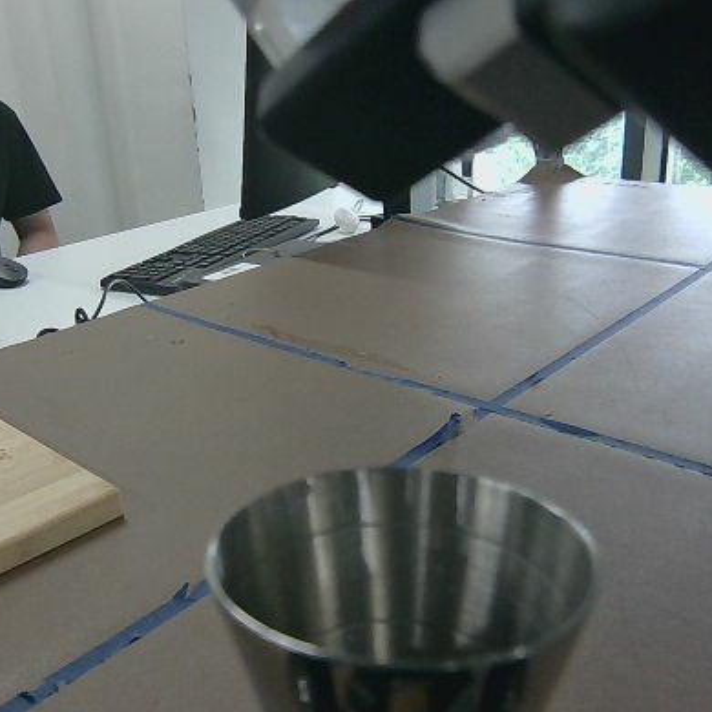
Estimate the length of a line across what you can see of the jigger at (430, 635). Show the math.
Actual size: about 6.9 cm
Edges: (232, 635), (575, 635)
Size in the image = 575 - 232 = 343 px
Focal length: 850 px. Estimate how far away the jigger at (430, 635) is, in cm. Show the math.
Depth = focal length * actual size / size in the image = 850 * 6.9 / 343 = 17.1 cm
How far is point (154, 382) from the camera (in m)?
0.654
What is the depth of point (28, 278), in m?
1.329
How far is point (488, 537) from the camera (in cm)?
18.7
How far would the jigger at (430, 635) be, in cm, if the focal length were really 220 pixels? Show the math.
Depth = focal length * actual size / size in the image = 220 * 6.9 / 343 = 4.4 cm
